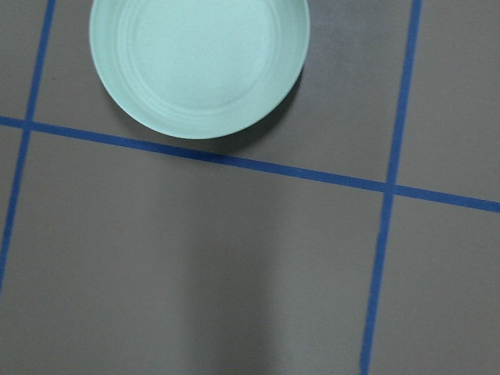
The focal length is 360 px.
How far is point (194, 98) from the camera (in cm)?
39.3
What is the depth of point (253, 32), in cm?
39.1
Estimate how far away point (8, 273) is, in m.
0.410
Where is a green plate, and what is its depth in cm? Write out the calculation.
Pixel: (198, 69)
Edge pixels: (97, 69), (301, 69)
Span in the image = 301 - 97 = 204 px
Actual span ≈ 21.5 cm
Distance = focal length × actual span / span in the image = 360 × 21.5 / 204 = 37.9 cm
